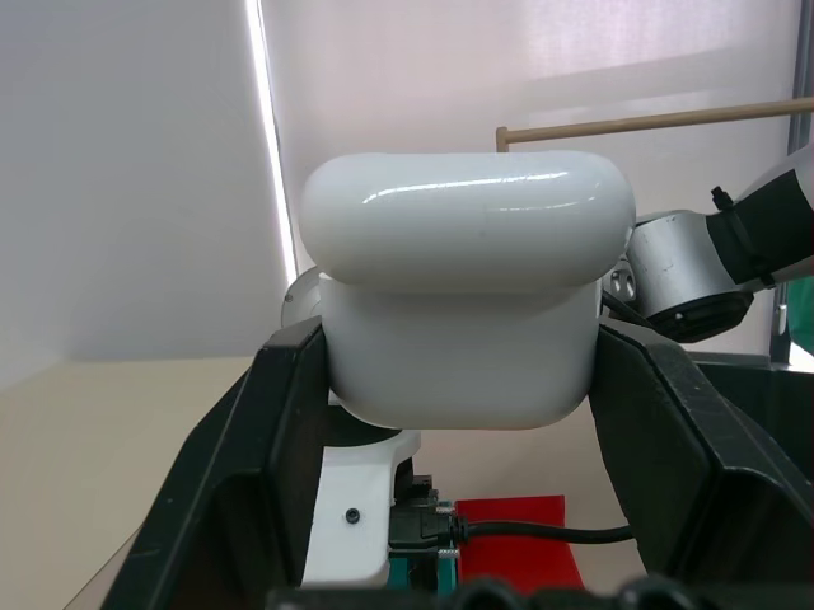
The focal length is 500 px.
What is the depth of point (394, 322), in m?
0.088
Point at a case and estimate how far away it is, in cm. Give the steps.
Position in the image: (459, 329)
Opposite edges: (320, 293), (599, 290)
Apparent span = sqrt((599 - 320)^2 + (293 - 290)^2) = 279 px
Actual span ≈ 4.8 cm
Depth = focal length * actual span / apparent span = 500 * 4.8 / 279 = 8.6 cm
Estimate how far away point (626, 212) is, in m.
0.073
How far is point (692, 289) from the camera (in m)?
0.265
